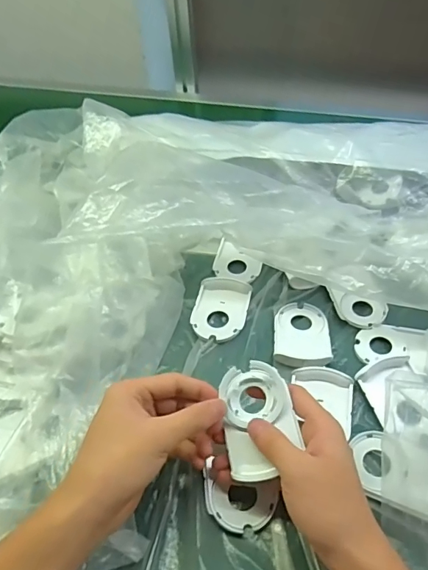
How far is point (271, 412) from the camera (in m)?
0.321
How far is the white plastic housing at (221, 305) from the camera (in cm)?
46.8
